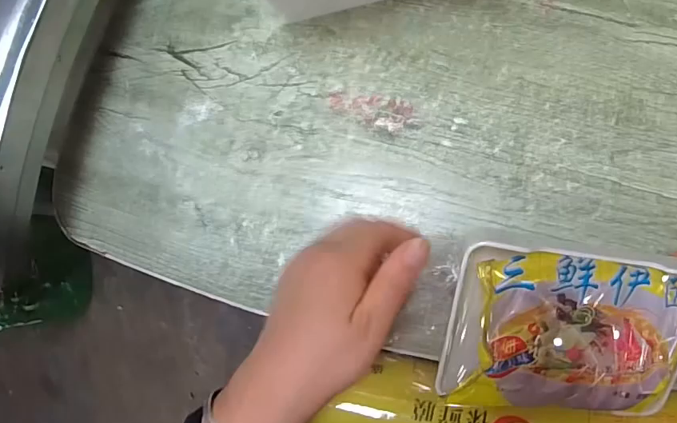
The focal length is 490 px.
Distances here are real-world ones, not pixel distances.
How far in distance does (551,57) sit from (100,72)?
39.9 centimetres

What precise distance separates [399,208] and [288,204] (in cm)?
8.3

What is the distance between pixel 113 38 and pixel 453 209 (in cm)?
34.1

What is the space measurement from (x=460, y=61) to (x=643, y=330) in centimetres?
23.9

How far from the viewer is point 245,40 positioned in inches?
15.33

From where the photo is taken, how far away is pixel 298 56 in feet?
1.246

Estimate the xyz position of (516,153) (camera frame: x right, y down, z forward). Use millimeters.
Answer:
(131, -42, 346)

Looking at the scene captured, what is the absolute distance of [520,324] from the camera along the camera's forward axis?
0.895 ft

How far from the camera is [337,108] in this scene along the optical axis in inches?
14.60

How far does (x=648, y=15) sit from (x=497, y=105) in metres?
0.165

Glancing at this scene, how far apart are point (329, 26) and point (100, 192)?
0.792 feet

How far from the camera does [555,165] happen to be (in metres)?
0.339

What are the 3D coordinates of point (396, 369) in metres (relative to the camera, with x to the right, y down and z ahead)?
(0.037, 0.115, 0.344)

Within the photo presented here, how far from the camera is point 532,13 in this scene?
0.352 m

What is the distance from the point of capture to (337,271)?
0.274 metres

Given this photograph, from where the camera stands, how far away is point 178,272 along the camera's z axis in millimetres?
382

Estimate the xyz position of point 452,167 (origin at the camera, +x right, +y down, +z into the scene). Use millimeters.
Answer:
(83, -32, 352)

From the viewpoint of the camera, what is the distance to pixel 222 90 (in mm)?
391
